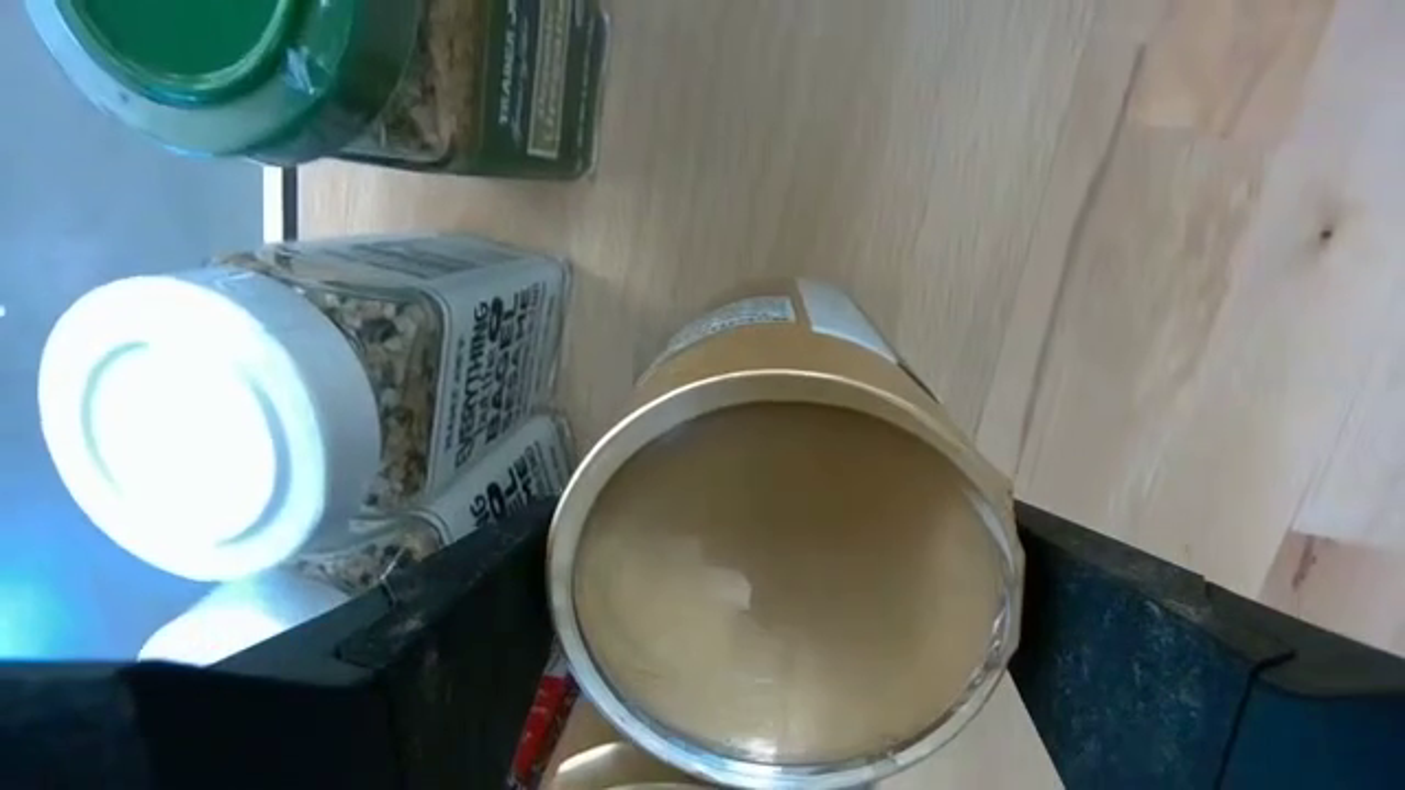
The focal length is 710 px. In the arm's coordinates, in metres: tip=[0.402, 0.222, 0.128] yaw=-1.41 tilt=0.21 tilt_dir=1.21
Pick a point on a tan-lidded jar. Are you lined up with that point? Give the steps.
Tan-lidded jar: at (787, 558)
Going straight down, the gripper lands at: (772, 524)
Offset right in the image ≈ 0.004 m
Offset up in the image ≈ 0.006 m, after correcting for the viewing angle (in raw pixels, the point is below the landing spot)
Image right, in the arm's axes = (cos(yaw), sin(yaw)) = (cos(-1.41), sin(-1.41)) = (0.160, -0.987)
Image up, in the arm's axes = (-sin(yaw), cos(yaw)) = (0.987, 0.160)
Move = offset right · image right + offset up · image up = 0.004 · (0.160, -0.987) + 0.006 · (0.987, 0.160) = (0.007, -0.003) m
Goal = tip + move = (0.402, 0.222) + (0.007, -0.003) = (0.409, 0.219) m
Distance to move = √(0.007² + (-0.003)²) = 0.008 m
Lined up (within 0.02 m)? 0.008 < 0.02, so yes
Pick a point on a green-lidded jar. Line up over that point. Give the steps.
Green-lidded jar: at (435, 86)
Going straight down, the gripper lands at: (772, 524)
Offset right in the image ≈ -0.048 m
Offset up in the image ≈ 0.065 m
Image right, in the arm's axes = (cos(yaw), sin(yaw)) = (cos(-1.41), sin(-1.41)) = (0.160, -0.987)
Image up, in the arm's axes = (-sin(yaw), cos(yaw)) = (0.987, 0.160)
Move = offset right · image right + offset up · image up = -0.048 · (0.160, -0.987) + 0.065 · (0.987, 0.160) = (0.056, 0.058) m
Goal = tip + move = (0.402, 0.222) + (0.056, 0.058) = (0.458, 0.280) m
Distance to move = √(0.056² + 0.058²) = 0.081 m
Lined up already (within 0.02 m)? 0.081 ≥ 0.02, so no
